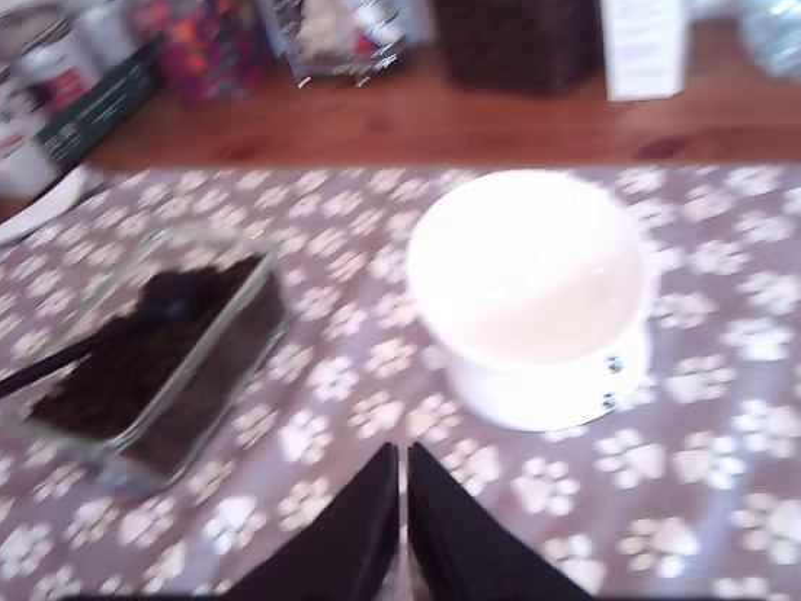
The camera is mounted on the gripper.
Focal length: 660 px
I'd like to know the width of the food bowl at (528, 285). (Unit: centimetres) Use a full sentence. The food bowl at (528, 285) is roughly 12.4 centimetres across.
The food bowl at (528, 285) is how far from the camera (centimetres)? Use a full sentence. The z-distance from the camera to the food bowl at (528, 285) is 38.6 centimetres.
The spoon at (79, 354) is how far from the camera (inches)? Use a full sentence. In this image, the depth of the spoon at (79, 354) is roughly 16.7 inches.
